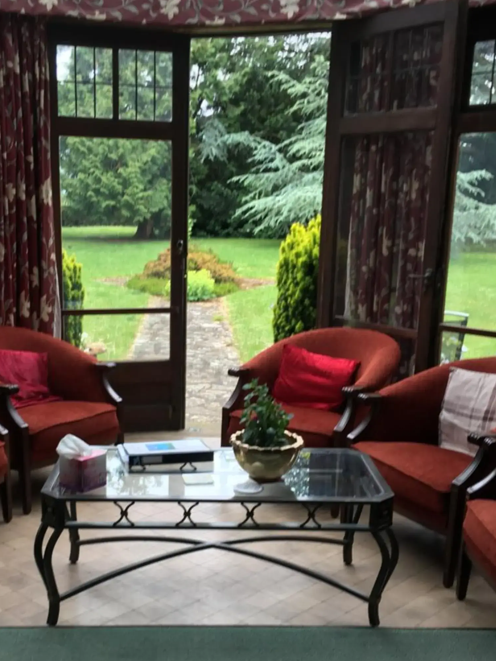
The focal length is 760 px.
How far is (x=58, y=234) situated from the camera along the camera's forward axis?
4.66 meters

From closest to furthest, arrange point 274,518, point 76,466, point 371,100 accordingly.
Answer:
1. point 76,466
2. point 274,518
3. point 371,100

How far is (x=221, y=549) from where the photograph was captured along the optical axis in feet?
9.78

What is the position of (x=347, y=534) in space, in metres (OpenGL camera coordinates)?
(0.43, -0.88, -3.21)

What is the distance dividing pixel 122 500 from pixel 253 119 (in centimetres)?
843

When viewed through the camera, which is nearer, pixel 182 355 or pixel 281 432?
pixel 281 432

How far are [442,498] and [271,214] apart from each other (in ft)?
24.5

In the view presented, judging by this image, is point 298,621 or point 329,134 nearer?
point 298,621

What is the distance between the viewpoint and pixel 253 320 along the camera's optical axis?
9.74 meters

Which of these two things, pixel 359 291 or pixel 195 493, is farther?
pixel 359 291

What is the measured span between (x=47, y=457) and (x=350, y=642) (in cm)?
187

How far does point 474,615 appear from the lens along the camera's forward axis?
9.38 feet

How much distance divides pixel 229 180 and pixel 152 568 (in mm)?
7761

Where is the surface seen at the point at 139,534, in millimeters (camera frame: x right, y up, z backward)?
(-488, -917, -3315)

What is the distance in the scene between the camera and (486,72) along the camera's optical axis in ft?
13.6

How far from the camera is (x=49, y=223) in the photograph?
446cm

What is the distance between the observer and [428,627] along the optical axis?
9.03 ft

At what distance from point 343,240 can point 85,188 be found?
162cm

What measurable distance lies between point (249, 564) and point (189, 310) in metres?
6.93

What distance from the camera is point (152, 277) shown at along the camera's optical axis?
491cm

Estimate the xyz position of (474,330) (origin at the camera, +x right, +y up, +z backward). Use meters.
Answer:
(1.23, 0.00, -4.19)

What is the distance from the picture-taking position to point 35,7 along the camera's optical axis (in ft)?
13.4

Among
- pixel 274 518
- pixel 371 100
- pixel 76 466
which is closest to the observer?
pixel 76 466
